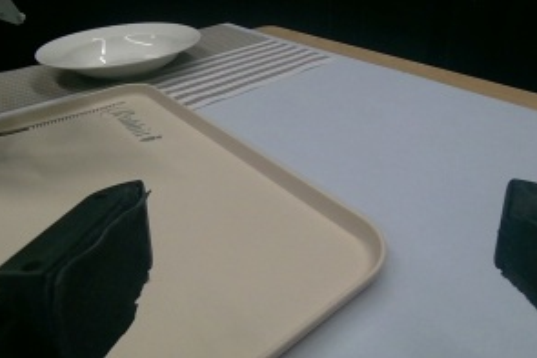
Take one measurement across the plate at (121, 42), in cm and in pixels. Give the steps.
True size ≈ 20.2 cm
Opposite edges: (35, 58), (195, 45)
Size in pixels = √((195 - 35)² + (58 - 45)²) = 161 px
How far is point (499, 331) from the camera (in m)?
0.20
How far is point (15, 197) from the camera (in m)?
0.30
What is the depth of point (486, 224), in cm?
26.9
